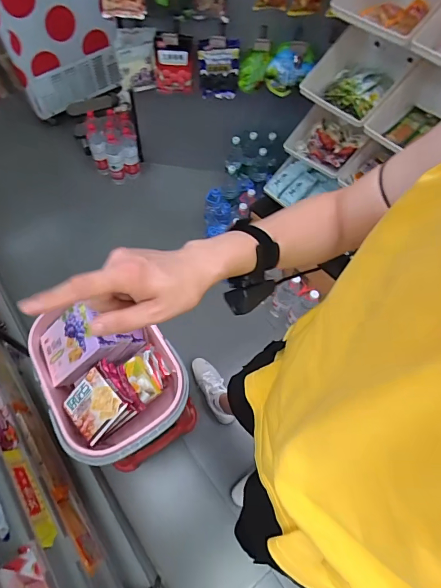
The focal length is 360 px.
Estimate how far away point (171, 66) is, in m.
1.486
